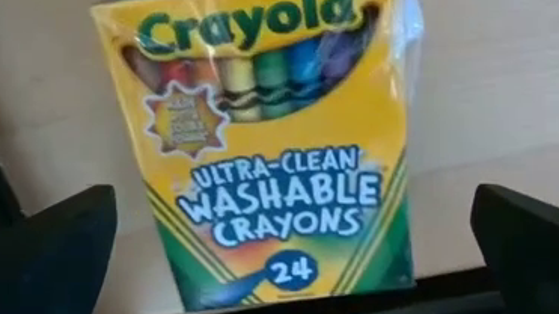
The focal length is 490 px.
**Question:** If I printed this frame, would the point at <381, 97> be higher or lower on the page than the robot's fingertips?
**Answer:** The point at <381, 97> is higher in the frame.

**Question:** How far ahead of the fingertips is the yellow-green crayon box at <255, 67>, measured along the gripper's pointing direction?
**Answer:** 0.019 m from the fingertips.

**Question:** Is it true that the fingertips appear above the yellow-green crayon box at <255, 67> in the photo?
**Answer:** No.

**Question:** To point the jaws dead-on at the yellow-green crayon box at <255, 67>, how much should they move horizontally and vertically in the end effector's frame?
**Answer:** Go 0.007 m to the left and 0.028 m up.

